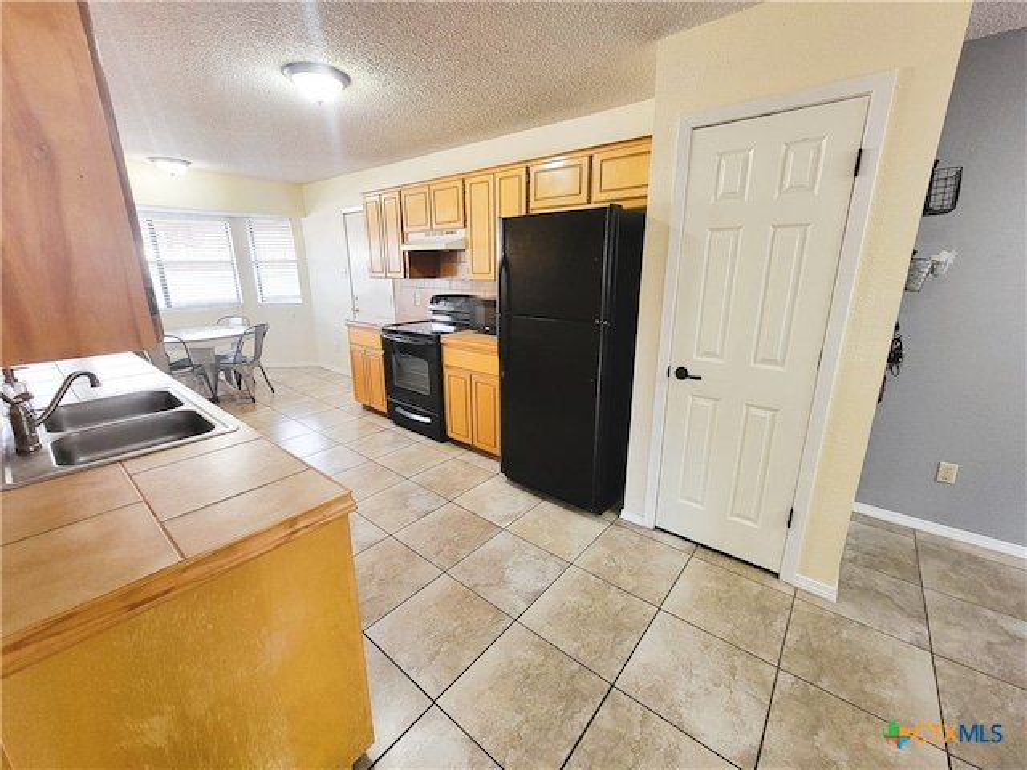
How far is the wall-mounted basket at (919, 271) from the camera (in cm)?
212.0
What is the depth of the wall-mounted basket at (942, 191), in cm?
205.5
